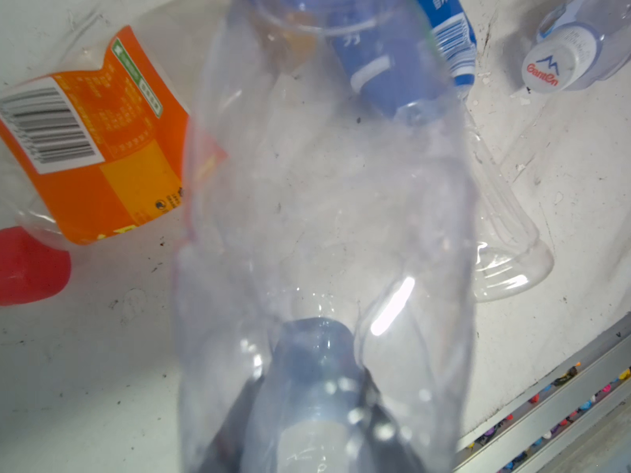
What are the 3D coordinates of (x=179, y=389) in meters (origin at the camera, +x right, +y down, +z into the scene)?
(-0.077, 0.081, 0.151)

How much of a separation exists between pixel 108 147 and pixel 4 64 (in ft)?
0.277

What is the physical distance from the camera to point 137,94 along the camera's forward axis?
119 mm

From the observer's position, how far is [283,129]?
0.158 metres

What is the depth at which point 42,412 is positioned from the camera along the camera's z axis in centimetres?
13.7

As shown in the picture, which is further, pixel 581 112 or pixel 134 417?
pixel 581 112

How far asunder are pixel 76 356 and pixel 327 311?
13.8 cm

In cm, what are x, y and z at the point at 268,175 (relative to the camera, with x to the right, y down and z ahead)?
(-2.8, -3.4, 15.7)

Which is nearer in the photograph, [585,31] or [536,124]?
[585,31]

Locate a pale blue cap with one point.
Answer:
(316, 347)

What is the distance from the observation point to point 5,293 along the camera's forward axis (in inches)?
4.18

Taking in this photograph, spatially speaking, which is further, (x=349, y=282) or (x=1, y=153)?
(x=349, y=282)

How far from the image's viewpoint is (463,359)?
19.0 cm

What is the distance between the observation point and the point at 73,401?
140 millimetres

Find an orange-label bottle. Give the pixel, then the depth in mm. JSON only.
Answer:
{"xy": [103, 155], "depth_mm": 112}

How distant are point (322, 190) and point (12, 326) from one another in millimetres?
176

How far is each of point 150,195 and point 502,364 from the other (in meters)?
0.246

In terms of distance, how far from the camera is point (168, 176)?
120 mm

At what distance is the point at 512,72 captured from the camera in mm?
198
